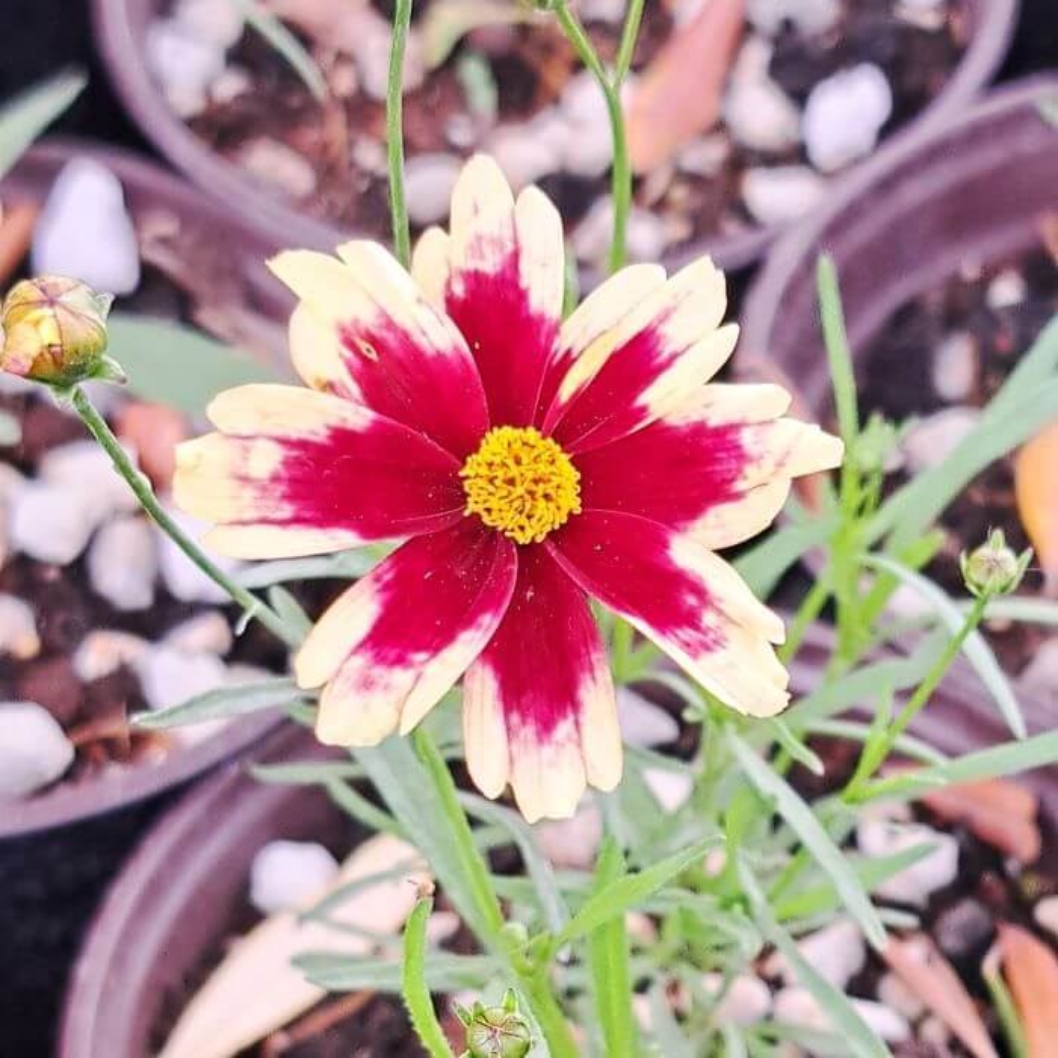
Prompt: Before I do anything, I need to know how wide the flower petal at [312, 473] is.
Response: Probably around 0.012 m.

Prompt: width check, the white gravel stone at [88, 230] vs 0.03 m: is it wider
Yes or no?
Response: No

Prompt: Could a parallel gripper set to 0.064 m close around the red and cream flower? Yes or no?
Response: Yes

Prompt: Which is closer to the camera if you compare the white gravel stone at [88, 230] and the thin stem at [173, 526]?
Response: Should be the thin stem.

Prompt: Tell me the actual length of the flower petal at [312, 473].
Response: Best guess, 0.021 m.

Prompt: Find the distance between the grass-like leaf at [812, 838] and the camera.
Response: 0.186 m.

